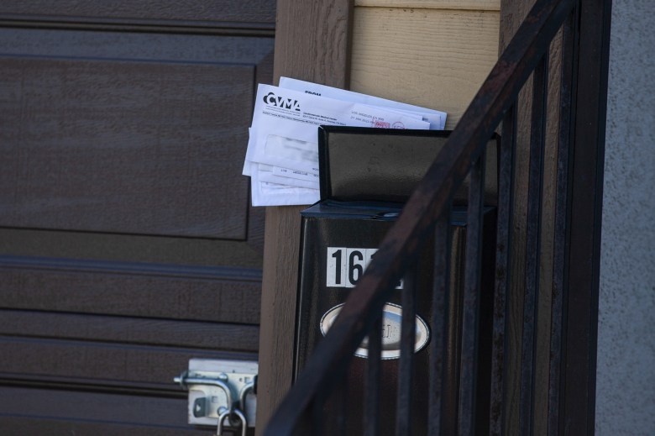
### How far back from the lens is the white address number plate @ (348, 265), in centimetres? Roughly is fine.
roughly 140 cm

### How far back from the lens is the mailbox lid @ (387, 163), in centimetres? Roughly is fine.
roughly 152 cm

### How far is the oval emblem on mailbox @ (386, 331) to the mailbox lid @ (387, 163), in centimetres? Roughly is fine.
roughly 24 cm

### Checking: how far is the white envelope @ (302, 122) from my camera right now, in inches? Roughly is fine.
roughly 65 in

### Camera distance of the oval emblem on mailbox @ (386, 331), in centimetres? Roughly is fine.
roughly 140 cm

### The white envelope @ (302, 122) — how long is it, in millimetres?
roughly 245 mm

